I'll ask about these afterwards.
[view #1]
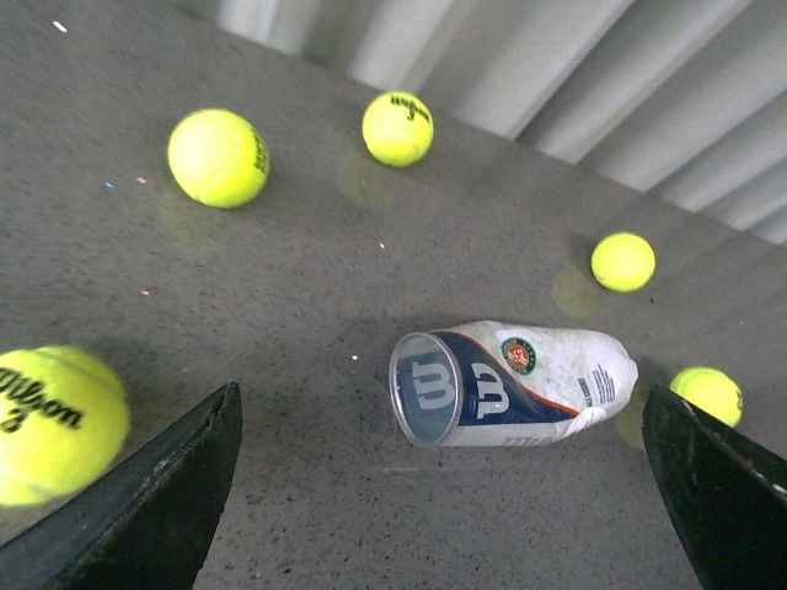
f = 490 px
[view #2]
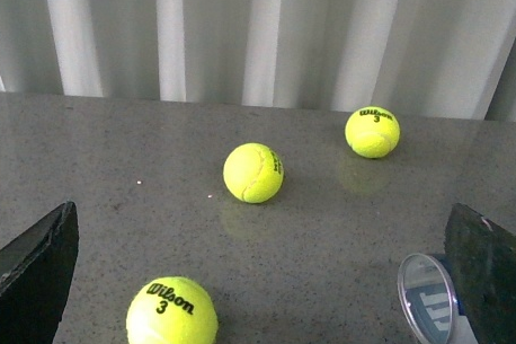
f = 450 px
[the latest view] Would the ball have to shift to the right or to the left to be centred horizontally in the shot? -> Right.
